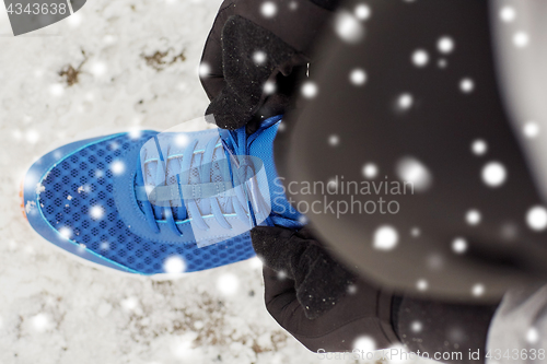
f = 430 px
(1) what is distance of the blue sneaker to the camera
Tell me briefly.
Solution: The depth is 37.9 centimetres.
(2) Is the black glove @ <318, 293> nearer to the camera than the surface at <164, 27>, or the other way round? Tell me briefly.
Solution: The black glove @ <318, 293>, it seems.
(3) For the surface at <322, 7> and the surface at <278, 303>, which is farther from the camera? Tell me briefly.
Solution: I think the surface at <278, 303>.
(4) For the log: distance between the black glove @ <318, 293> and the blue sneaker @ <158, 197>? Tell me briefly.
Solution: Roughly 17.6 centimetres.
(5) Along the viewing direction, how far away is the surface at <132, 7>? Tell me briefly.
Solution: 48.7 centimetres from the camera.
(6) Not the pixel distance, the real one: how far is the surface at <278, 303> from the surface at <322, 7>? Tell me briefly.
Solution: Looks like 22.0 centimetres.
